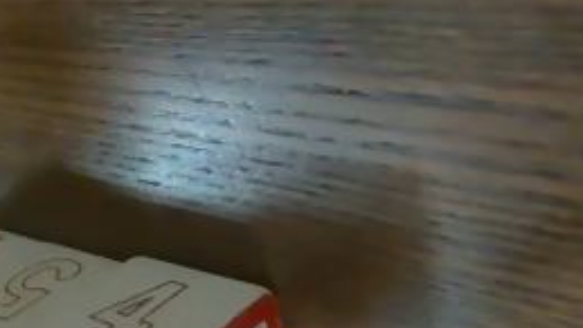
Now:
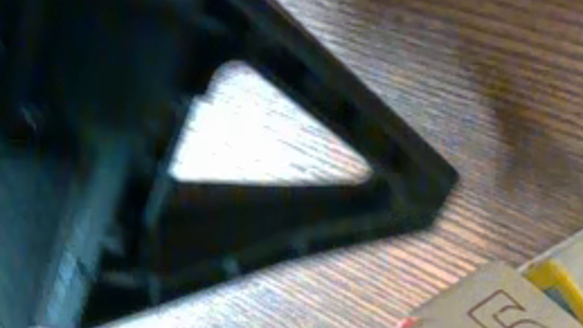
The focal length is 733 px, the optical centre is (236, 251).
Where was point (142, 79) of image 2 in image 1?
moved
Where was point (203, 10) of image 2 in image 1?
out of view
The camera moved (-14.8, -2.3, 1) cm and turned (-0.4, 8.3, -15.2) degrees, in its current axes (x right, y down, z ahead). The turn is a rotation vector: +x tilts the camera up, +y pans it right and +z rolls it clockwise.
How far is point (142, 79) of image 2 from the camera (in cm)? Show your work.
In image 1: it moved, so can't triangulate
Estimated depth: about 7.7 cm
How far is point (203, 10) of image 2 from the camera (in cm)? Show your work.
In image 1: out of view, so can't triangulate
Estimated depth: about 10.0 cm
